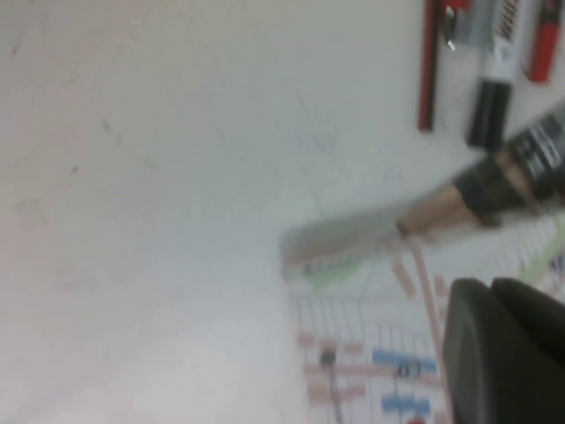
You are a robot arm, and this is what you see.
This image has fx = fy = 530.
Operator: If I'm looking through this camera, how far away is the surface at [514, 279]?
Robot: 25.5 centimetres
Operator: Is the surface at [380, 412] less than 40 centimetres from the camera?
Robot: Yes
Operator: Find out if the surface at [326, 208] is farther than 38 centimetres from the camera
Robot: No
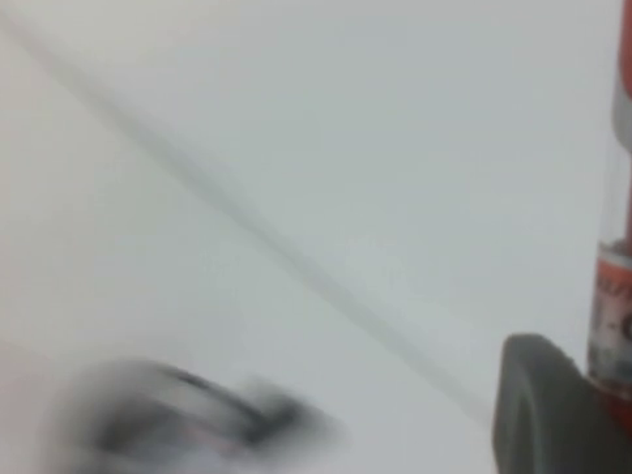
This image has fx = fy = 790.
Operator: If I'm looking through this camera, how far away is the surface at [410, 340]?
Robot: 54.6 centimetres
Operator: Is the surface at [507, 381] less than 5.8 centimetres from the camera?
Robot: No
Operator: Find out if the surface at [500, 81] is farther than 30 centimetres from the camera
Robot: Yes
